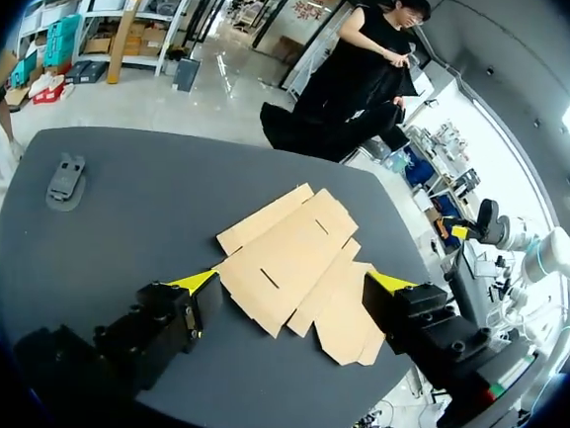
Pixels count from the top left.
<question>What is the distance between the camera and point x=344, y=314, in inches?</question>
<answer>14.3 in</answer>
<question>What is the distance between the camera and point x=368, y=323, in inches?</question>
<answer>14.9 in</answer>
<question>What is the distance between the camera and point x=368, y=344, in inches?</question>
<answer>13.7 in</answer>
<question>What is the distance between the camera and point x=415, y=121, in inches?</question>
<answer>136.9 in</answer>
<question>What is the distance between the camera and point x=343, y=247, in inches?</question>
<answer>18.3 in</answer>
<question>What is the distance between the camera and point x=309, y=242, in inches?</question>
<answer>16.6 in</answer>
